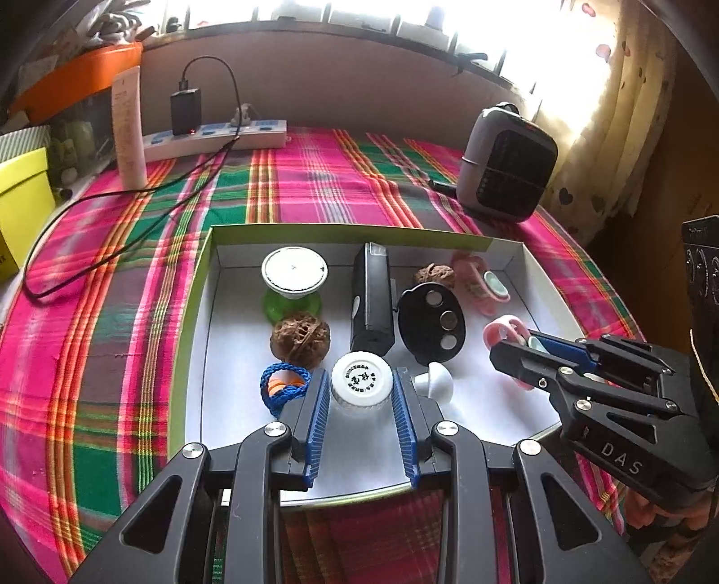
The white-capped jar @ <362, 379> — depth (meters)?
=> about 0.11 m
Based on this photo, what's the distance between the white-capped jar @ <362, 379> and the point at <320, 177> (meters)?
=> about 0.23 m
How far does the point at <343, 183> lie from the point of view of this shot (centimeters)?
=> about 27 cm
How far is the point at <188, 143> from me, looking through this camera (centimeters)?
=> about 27 cm
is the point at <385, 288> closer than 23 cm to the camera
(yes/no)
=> yes
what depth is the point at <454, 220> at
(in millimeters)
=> about 275 mm
